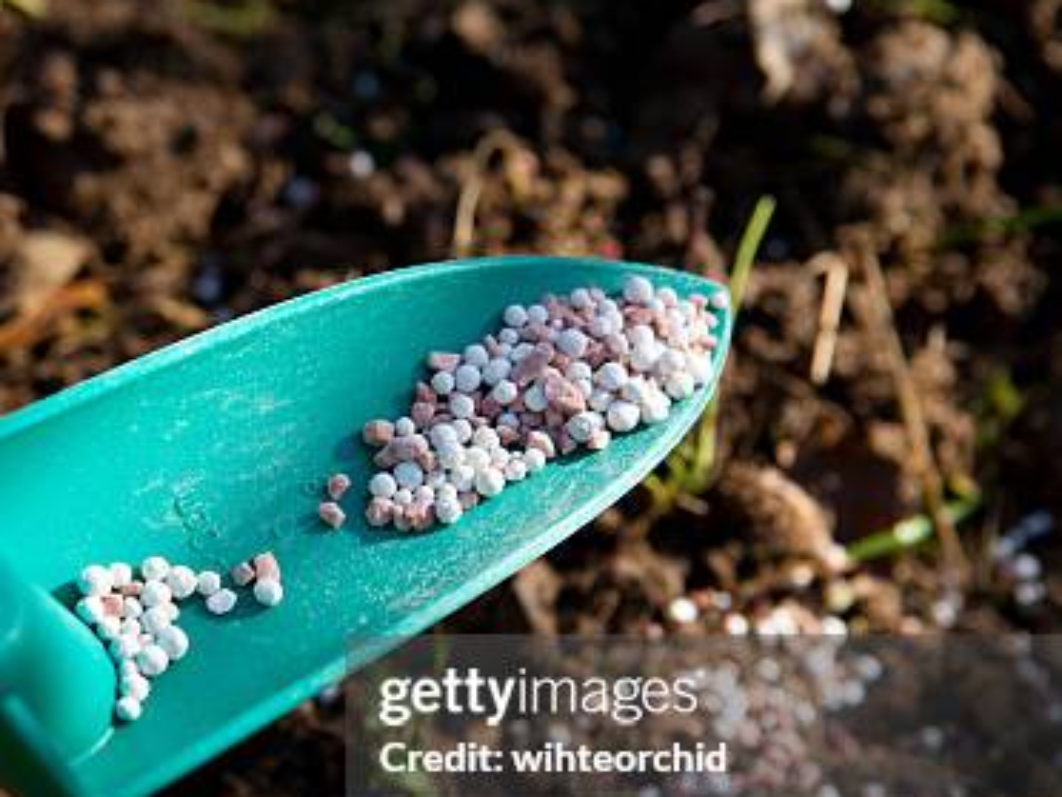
Along its longest axis, the dry twig at pixel column 909, row 407 measures 0.075 metres.
The span of the green plant sprout at pixel column 703, row 441 along its longest direction is 0.067 metres.
